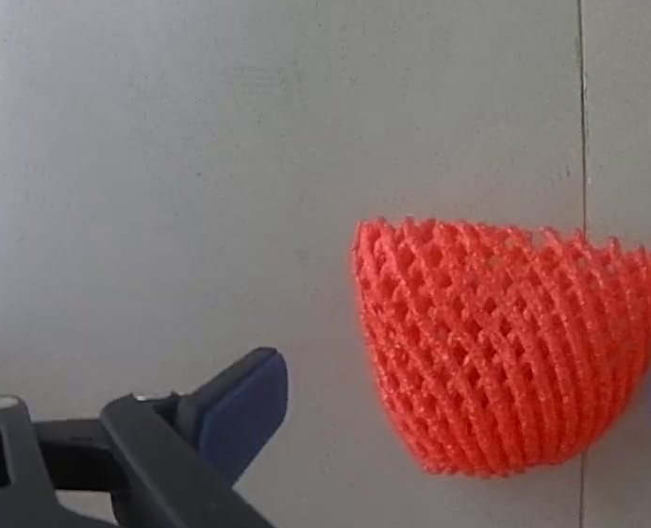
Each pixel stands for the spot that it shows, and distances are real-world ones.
The Euclidean distance from point (439,400) to point (604,329) measures 0.049 m.
Looking at point (619,272) and point (587,76), the camera sits closer to point (619,272).
Looking at point (439,400) and point (54,283), the one further back is point (54,283).
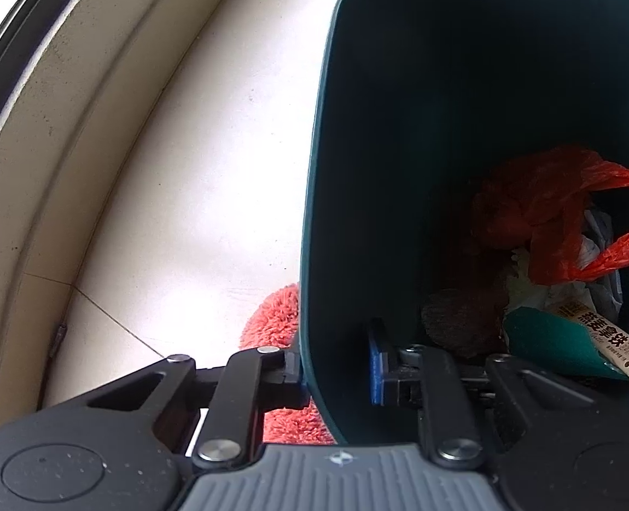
The Euclidean distance from point (144,300) to point (8,247) measures 0.200 m.
Looking at point (229,401) and point (237,283), the one further back is point (237,283).
